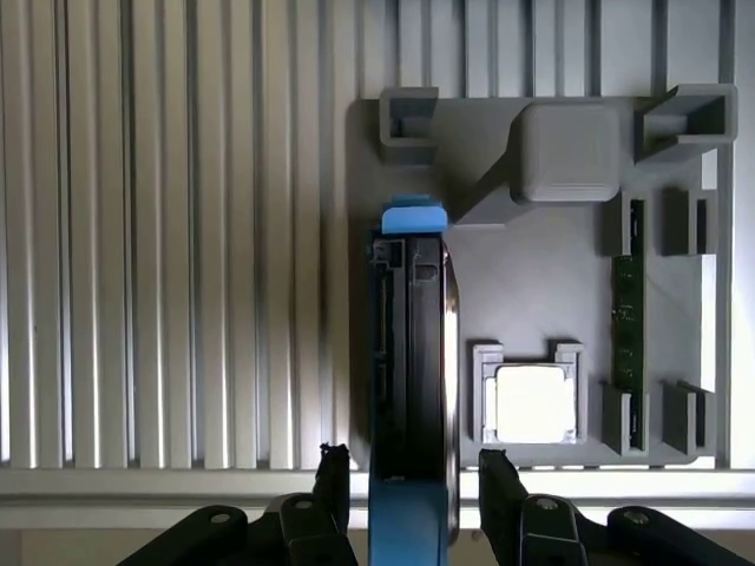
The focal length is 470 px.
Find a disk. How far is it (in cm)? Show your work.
Position in the image: (413, 376)
Endpoints: (372, 380), (459, 380)
Size in the image = 459 - 372 = 87 px
Real size ~ 2.4 cm
Distance = focal length * real size / size in the image = 470 * 2.4 / 87 = 13.0 cm
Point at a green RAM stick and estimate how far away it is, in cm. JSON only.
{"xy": [627, 309], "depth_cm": 25.8}
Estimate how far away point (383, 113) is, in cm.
23.5
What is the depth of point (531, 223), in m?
0.269
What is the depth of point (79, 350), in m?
0.283
